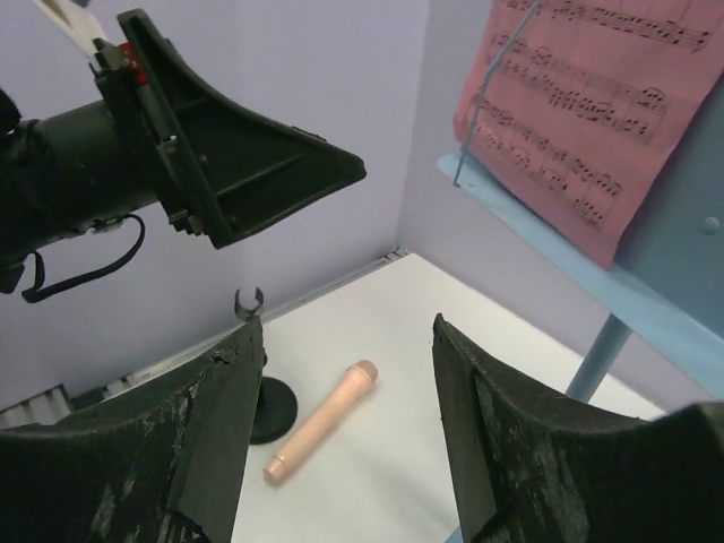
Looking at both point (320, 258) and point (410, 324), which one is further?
point (320, 258)

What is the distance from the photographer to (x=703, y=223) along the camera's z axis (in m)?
0.220

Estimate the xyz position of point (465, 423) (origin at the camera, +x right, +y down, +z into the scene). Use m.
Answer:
(0.023, 0.034, 0.100)

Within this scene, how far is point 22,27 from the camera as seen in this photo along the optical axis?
447mm

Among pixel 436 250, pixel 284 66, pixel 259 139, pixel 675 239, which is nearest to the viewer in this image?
pixel 259 139

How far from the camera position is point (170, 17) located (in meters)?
0.527

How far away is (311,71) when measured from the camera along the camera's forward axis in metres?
0.703

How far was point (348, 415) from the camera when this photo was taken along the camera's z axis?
68.7cm

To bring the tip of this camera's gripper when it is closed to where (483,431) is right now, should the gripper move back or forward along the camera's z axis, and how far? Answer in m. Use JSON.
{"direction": "back", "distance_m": 0.064}

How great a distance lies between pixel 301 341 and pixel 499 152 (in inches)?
21.69

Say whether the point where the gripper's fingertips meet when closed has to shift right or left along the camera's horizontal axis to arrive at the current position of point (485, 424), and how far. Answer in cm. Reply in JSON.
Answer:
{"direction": "right", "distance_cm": 2.9}

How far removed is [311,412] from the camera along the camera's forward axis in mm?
683

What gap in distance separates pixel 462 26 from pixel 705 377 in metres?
0.757

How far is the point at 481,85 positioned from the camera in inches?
14.44

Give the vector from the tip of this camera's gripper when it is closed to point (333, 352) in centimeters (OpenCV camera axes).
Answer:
(-5.1, 11.9, 63.9)

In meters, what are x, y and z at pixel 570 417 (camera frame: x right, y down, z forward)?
(0.032, 0.023, 0.069)

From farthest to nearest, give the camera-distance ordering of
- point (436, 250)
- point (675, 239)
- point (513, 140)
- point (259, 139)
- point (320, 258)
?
point (436, 250), point (320, 258), point (513, 140), point (675, 239), point (259, 139)

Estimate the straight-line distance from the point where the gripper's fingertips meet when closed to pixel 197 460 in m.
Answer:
0.069

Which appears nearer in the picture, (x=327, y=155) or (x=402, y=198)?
(x=327, y=155)

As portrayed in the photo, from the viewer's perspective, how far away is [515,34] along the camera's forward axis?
0.320 metres

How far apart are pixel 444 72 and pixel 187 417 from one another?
88.2 centimetres

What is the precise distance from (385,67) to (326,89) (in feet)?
0.456

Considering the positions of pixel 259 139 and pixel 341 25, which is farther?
pixel 341 25

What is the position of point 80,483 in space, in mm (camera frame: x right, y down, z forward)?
(-35, 26, 54)

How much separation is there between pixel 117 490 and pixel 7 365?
714 millimetres

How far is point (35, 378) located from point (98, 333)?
10.1cm

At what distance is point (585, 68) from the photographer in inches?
10.56
